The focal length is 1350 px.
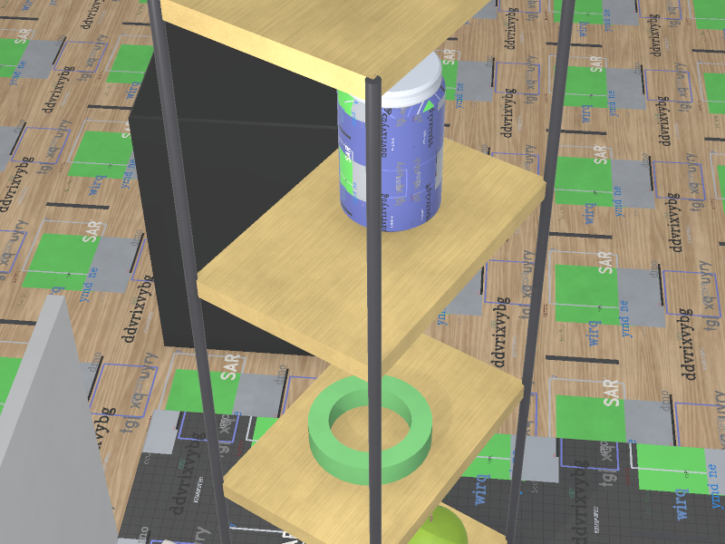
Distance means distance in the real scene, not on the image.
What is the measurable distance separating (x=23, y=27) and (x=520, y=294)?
171.2 centimetres

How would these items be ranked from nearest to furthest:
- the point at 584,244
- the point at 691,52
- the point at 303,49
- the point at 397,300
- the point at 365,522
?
the point at 303,49
the point at 397,300
the point at 365,522
the point at 584,244
the point at 691,52

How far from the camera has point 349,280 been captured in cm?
103.4

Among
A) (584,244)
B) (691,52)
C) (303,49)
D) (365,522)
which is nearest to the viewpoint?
(303,49)

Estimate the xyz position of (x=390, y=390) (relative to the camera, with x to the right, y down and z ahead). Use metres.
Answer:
(0.026, 0.110, 1.255)

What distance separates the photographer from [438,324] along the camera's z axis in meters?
2.935

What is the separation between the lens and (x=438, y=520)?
54.84 inches

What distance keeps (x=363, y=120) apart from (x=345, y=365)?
7.17 inches

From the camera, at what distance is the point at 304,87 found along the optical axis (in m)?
2.533

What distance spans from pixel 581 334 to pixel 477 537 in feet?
4.896

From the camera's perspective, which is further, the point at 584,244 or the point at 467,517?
the point at 584,244

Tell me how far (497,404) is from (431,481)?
112mm

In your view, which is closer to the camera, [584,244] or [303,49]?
[303,49]

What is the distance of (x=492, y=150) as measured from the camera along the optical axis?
338.1cm

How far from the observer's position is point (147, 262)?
3.089 m

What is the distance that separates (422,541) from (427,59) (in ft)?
1.878

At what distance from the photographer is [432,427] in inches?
49.31

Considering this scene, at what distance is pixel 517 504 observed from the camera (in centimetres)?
141.6

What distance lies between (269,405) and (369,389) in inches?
71.33

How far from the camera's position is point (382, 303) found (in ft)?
3.330

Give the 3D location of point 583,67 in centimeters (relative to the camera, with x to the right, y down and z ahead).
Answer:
(59.7, -55.3, 364.1)

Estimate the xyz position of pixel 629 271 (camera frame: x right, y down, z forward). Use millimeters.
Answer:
(605, -1, 3051)
